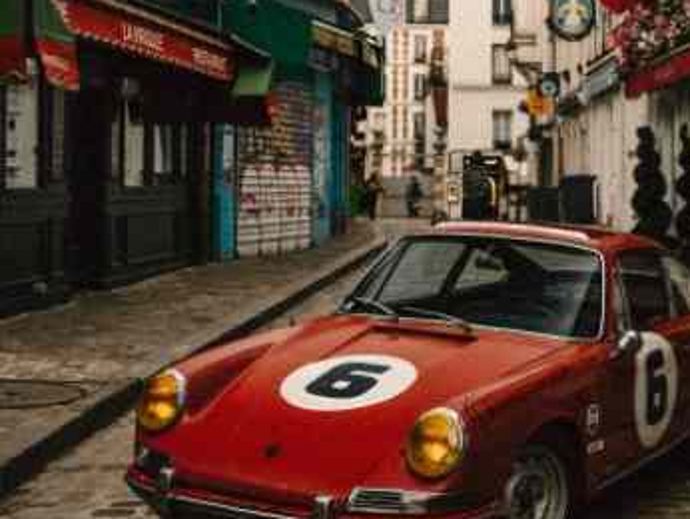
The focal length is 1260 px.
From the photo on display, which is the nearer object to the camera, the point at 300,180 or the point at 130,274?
the point at 130,274

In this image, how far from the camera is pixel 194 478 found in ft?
15.4

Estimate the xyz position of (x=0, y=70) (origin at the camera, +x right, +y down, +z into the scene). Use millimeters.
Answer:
(-2534, -1403, 9546)

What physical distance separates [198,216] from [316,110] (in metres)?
6.41

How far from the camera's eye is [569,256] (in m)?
5.79

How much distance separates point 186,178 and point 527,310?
42.4 ft

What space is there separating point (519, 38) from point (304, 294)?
35081 mm

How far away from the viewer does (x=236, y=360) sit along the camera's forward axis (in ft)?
17.5

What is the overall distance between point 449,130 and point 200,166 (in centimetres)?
4429

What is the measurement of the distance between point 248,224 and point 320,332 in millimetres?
15170

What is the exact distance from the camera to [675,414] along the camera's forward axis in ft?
19.7

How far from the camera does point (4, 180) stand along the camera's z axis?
11511mm

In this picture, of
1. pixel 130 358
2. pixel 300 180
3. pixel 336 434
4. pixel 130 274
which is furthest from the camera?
pixel 300 180

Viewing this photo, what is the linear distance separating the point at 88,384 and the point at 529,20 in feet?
133

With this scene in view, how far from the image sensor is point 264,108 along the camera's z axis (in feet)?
55.6

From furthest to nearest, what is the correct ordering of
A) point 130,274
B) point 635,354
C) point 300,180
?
point 300,180 → point 130,274 → point 635,354

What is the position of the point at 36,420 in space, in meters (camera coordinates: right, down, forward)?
(-1.70, 0.88, 7.32)

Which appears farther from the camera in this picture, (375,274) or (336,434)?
(375,274)

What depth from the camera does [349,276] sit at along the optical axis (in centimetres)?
1880

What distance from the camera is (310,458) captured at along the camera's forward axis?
4509 millimetres

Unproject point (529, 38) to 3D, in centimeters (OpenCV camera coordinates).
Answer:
(698, -836, 4698)

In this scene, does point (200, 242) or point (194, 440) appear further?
point (200, 242)

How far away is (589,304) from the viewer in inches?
217
